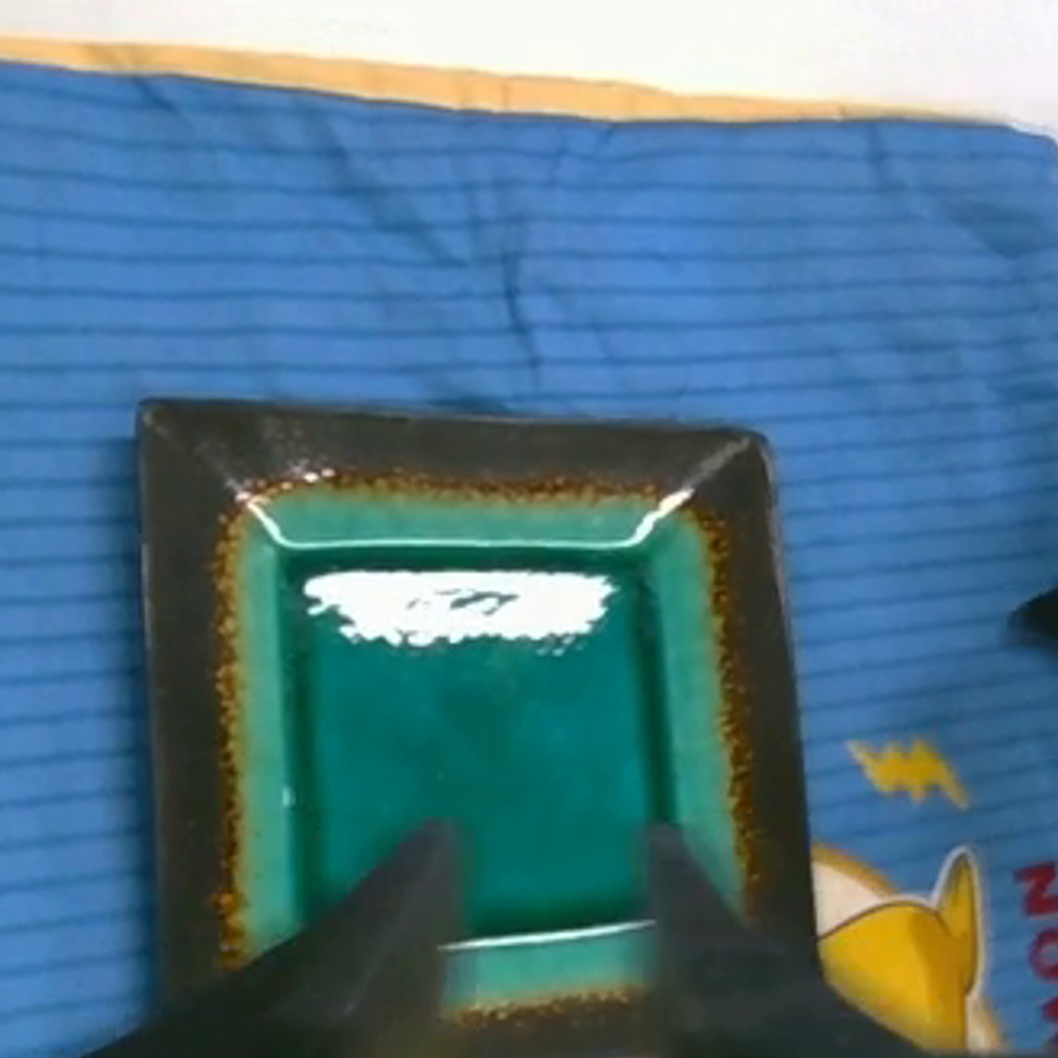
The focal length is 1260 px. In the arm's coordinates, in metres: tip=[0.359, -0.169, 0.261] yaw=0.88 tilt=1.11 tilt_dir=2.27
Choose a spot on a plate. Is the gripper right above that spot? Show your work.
Plate: at (503, 631)
Going straight down, the gripper lands at: (288, 908)
Gap right in the image: about 0.062 m
Gap up in the image: about 0.087 m
Image right, in the arm's axes = (cos(yaw), sin(yaw)) = (cos(0.88), sin(0.88)) = (0.637, 0.771)
Image up, in the arm's axes = (-sin(yaw), cos(yaw)) = (-0.771, 0.637)
Move = gap right * image right + gap up * image up = 0.062 * (0.637, 0.771) + 0.087 * (-0.771, 0.637) = (-0.028, 0.103) m
Goal = tip + move = (0.359, -0.169) + (-0.028, 0.103) = (0.331, -0.066) m
Length of the move = sqrt((-0.028)^2 + 0.103^2) = 0.107 m
Lined up (within 0.02 m)? 0.107 >= 0.02, so no
